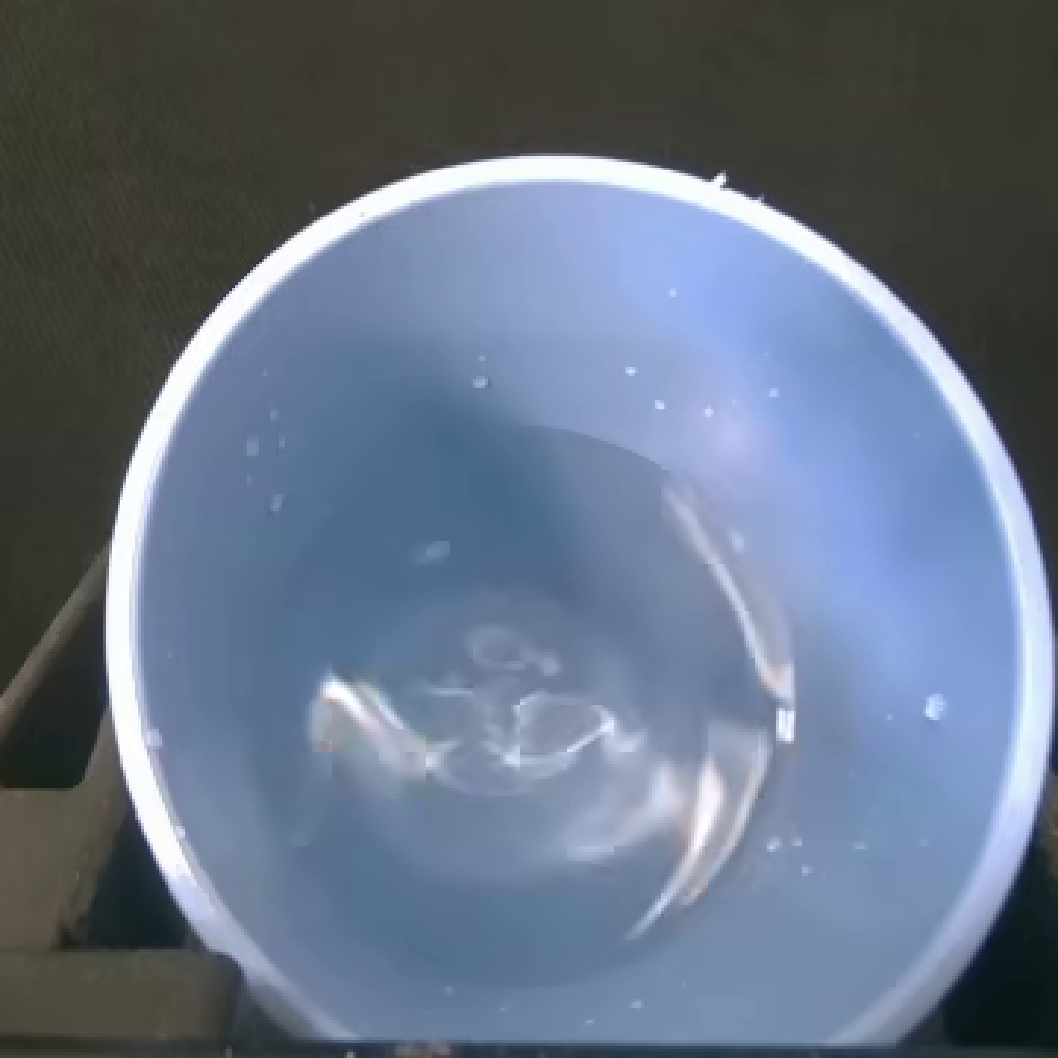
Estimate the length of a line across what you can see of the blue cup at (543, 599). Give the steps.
Physical size ≈ 7.3 cm
Edges: (110, 594), (1047, 605)
Size in the image = sqrt((1047 - 110)^2 + (605 - 594)^2) = 937 px
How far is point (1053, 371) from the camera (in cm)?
20.4
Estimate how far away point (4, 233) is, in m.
0.206
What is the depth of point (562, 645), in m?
0.125
